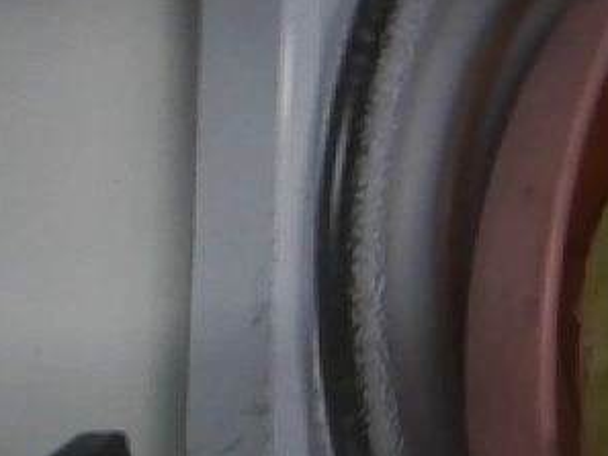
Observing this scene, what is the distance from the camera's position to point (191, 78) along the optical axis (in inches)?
8.47

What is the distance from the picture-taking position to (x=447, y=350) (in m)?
0.190

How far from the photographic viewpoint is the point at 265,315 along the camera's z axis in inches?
6.76

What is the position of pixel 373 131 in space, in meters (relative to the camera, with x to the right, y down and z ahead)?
(0.012, -0.016, 0.174)

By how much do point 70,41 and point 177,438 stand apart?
0.264 ft

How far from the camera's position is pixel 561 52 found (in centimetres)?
17.1

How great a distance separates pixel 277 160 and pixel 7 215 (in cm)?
5.4

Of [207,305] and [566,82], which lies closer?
[566,82]

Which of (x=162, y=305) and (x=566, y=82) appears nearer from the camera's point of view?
(x=566, y=82)

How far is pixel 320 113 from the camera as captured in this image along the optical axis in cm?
17.4

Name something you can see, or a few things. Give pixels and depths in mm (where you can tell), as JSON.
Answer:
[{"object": "round pink plate", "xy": [514, 301], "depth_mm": 157}, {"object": "ribbed glass turntable", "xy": [379, 195]}]

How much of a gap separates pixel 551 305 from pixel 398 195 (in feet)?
0.143

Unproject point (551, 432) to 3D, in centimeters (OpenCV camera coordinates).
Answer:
(3.7, 3.1, 14.9)

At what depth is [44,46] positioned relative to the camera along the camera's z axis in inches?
7.79

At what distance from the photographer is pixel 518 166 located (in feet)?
0.542

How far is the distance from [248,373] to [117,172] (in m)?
0.054

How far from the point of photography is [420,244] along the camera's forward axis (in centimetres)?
18.9

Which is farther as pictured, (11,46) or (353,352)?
(11,46)
